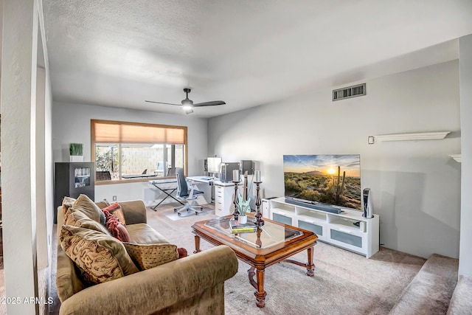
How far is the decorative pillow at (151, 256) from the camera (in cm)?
144.6
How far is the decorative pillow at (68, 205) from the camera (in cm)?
213.2
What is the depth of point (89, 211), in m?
2.145
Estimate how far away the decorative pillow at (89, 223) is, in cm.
166.4
